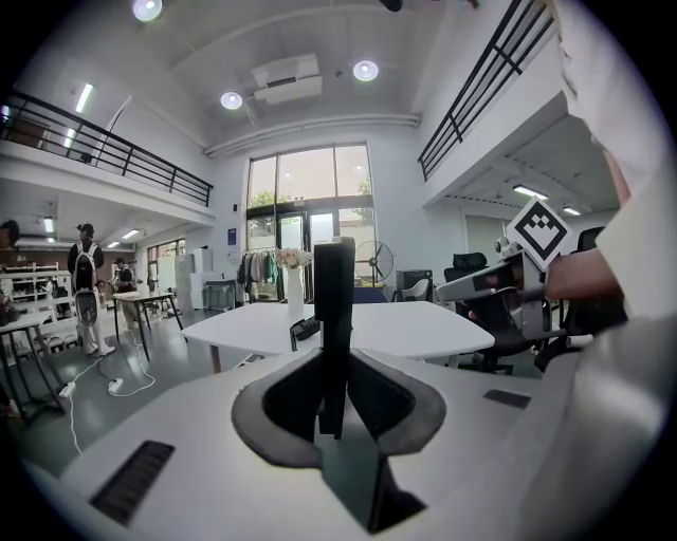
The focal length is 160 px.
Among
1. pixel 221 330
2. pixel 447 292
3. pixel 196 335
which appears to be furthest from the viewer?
pixel 221 330

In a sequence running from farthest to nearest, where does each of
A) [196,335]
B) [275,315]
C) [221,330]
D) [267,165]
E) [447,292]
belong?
[267,165], [275,315], [221,330], [196,335], [447,292]

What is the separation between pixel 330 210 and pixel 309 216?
583mm

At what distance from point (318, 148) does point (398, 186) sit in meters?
2.58

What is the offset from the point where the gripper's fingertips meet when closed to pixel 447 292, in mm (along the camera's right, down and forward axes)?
(152, -24, 89)

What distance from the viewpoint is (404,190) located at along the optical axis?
11.759 feet

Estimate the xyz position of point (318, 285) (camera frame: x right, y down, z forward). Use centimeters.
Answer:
(-1.0, 0.9, 10.0)

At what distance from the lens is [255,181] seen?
4.20 metres

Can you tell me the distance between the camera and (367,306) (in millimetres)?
901

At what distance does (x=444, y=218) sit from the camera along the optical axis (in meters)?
3.50

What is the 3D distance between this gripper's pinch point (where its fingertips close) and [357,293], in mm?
1069

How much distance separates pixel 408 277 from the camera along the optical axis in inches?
114.32

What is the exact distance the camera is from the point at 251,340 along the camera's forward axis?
19.17 inches

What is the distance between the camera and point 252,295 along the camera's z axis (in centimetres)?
414.8

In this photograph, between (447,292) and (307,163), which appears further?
(307,163)

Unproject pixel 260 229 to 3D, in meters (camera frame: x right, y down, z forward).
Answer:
(-2.097, -1.182, 4.195)

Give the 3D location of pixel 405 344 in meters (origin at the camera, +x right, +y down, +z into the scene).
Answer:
(0.208, 0.218, 0.427)

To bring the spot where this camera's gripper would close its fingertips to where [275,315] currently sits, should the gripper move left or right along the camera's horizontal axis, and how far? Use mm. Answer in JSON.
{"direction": "left", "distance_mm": 319}

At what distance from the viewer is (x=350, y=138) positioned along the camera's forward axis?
378.4 cm

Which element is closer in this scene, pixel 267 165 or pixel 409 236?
pixel 409 236

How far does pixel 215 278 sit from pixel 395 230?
16.191 ft

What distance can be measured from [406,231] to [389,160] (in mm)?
2015

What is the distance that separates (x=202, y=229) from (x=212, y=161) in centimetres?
236.1

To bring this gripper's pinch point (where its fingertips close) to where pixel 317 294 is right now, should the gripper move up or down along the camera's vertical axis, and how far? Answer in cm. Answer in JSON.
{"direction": "up", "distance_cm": 3.9}

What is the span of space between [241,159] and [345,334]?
19.481ft

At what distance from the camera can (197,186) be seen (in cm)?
340.0

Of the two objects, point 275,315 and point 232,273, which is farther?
point 232,273
